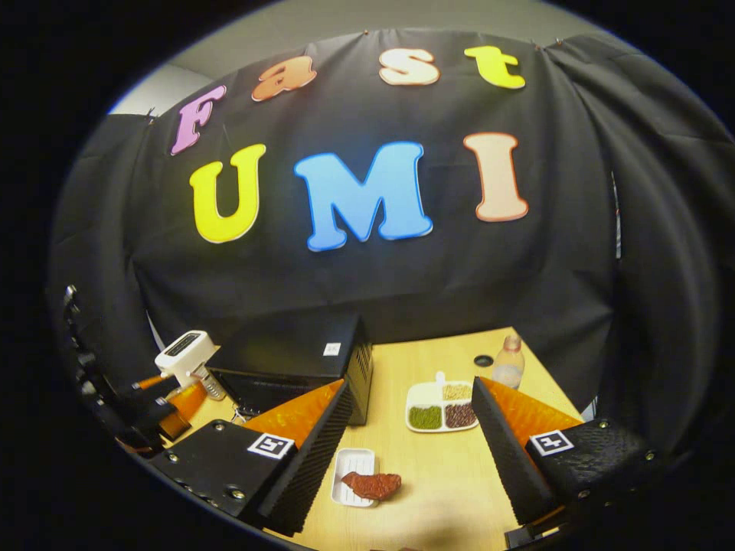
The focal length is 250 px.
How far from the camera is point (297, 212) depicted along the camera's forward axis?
0.60m

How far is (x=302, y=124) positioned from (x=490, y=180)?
0.53m

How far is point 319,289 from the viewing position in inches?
25.86

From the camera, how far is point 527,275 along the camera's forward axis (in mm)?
574

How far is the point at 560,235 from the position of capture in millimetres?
514

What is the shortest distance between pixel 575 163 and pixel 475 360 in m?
0.69

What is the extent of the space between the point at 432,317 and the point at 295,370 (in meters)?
0.40

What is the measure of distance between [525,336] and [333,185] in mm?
735

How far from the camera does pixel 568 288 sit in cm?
54.4

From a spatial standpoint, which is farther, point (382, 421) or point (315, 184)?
point (315, 184)

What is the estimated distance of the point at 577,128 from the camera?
377 mm

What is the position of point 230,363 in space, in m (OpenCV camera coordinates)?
(-0.290, 0.199, 0.418)

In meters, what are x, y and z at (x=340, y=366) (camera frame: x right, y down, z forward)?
(-0.050, 0.173, 0.387)

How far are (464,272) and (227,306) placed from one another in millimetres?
732

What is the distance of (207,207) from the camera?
2.026 ft

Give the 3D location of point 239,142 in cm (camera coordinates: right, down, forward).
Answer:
(-40.9, -44.7, 56.1)

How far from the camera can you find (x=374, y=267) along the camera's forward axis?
62.1cm

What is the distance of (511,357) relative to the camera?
1.068 feet

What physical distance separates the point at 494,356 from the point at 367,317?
36.5 cm

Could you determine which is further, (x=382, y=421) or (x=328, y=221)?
(x=328, y=221)
